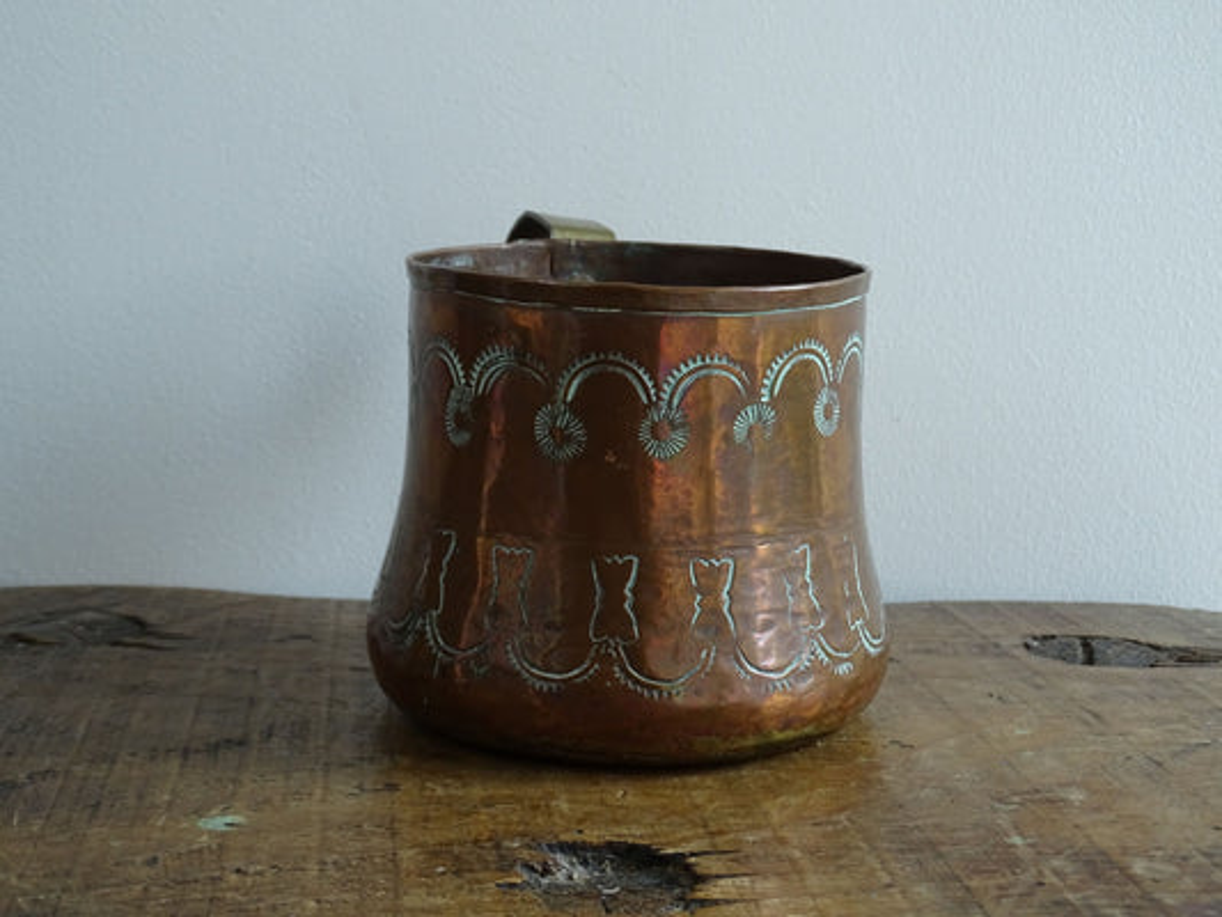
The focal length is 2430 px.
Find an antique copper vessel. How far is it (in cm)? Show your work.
Position in the image: (631, 503)
Opposite edges: (631, 246), (631, 759)
Size in the image = 759 − 246 = 513 px
Actual size ≈ 11.2 cm
Depth = focal length × actual size / size in the image = 2430 × 11.2 / 513 = 53.1 cm
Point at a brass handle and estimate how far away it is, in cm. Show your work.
Position in the image: (558, 228)
Opposite edges: (514, 225), (613, 232)
Size in the image = √((613 − 514)² + (232 − 225)²) = 99 px
Actual size ≈ 2.5 cm
Depth = focal length × actual size / size in the image = 2430 × 2.5 / 99 = 61.4 cm
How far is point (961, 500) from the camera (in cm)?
71.0
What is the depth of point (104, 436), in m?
0.677
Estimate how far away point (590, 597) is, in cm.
52.7
